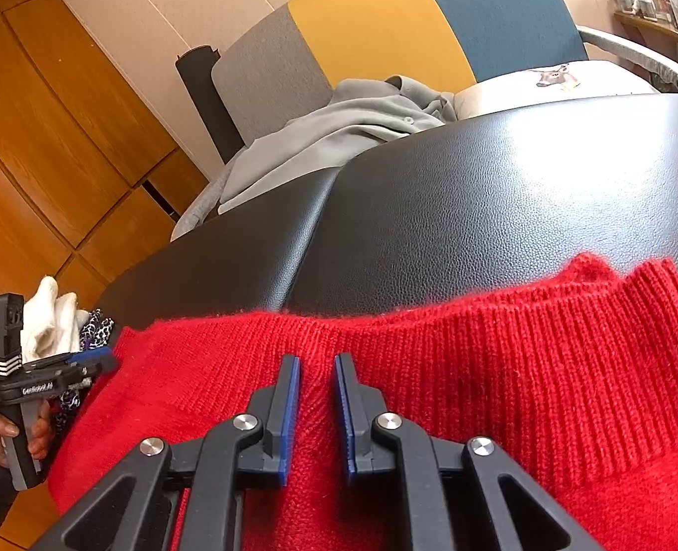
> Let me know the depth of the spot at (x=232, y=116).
89.7 cm.
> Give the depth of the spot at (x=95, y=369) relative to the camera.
21.2 cm.
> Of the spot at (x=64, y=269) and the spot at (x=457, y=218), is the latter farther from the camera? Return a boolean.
False
